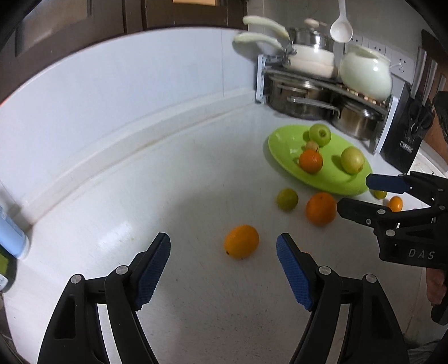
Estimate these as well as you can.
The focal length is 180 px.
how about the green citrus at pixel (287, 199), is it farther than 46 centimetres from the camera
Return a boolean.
false

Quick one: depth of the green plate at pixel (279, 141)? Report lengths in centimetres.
roughly 31.9 centimetres

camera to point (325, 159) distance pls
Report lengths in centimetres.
roughly 29.4 centimetres

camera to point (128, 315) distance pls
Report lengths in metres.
roughly 0.042 metres

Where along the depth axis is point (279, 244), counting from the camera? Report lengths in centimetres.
roughly 10.5 centimetres

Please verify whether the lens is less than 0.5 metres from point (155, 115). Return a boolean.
true

